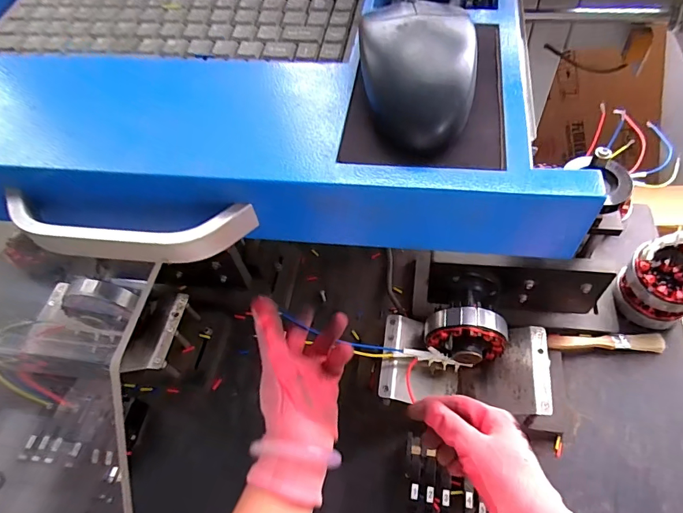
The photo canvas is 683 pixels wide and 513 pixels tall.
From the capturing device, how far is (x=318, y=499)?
1.027 feet

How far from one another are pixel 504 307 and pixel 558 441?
0.162m

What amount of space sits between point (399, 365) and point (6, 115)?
385 millimetres

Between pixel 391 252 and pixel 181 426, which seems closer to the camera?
pixel 181 426

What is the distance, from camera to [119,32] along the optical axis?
34.5cm

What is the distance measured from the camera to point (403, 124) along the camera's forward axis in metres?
0.213

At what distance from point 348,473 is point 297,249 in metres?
0.320

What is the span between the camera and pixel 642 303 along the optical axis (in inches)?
19.60

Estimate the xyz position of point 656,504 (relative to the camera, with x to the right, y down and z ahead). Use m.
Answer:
(0.328, 0.258, 0.403)

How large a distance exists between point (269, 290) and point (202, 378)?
143mm

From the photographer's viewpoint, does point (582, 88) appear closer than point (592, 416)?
No

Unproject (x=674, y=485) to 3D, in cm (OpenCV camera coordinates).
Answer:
(35.2, 24.2, 41.0)

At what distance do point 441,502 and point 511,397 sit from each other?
0.130 metres

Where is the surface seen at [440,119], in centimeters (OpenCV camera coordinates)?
(4.8, -6.5, 20.7)

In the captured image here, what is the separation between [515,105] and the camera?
0.740 feet

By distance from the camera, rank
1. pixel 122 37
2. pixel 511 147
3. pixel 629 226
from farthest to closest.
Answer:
pixel 629 226 → pixel 122 37 → pixel 511 147

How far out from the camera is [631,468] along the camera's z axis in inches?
16.59

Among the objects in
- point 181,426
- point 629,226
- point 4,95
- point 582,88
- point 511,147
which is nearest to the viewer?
point 511,147

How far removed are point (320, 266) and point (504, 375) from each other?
0.299 meters

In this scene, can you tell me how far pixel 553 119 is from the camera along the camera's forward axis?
123.1 cm

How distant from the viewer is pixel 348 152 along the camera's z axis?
0.219 m

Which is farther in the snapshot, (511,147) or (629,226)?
(629,226)

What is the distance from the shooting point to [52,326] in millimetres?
534
